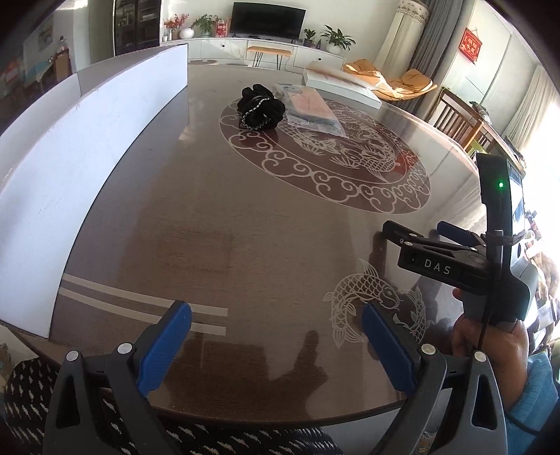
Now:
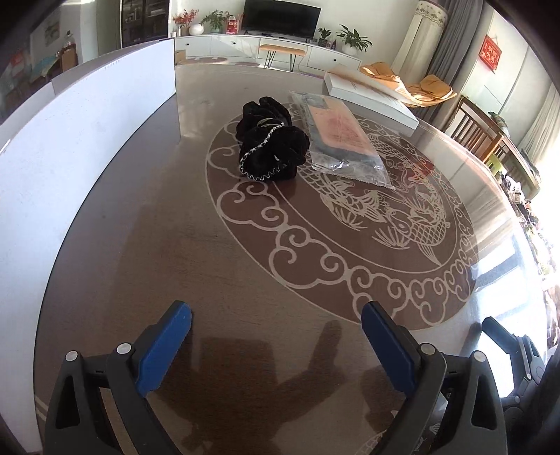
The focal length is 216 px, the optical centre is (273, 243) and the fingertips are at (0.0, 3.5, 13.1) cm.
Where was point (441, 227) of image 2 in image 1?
[390, 164]
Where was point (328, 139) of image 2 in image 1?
[299, 109]
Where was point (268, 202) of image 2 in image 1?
[260, 140]
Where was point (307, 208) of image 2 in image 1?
[284, 143]
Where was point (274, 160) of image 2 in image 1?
[263, 117]
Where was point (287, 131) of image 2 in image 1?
[271, 101]
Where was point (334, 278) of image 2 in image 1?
[303, 174]
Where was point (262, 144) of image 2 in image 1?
[256, 107]
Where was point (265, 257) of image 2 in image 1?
[259, 163]
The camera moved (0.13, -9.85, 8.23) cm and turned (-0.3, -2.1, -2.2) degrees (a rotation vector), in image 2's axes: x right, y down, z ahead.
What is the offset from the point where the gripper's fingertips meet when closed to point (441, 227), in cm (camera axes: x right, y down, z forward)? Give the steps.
Same point in image 1: (390, 164)
Lens distortion: too large to triangulate
Estimated depth ≈ 19.6 cm
Right of the camera ≈ 19.6 cm
Down from the camera ≈ -1.8 cm
Offset = (right, down, depth) − fingertips = (19.6, -1.8, 19.6) − (0.0, 3.5, 13.1) = (19.6, -5.3, 6.5) cm
Between the fingers? no
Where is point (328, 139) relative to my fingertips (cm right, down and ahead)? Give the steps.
Same point in image 1: (299, 109)
Lens distortion: too large to triangulate
Estimated depth ≈ 20.4 cm
Right of the camera ≈ 5.7 cm
Down from the camera ≈ -11.0 cm
Offset = (right, down, depth) − fingertips = (5.7, -11.0, 20.4) − (0.0, 3.5, 13.1) = (5.7, -14.5, 7.3) cm
Between the fingers? no
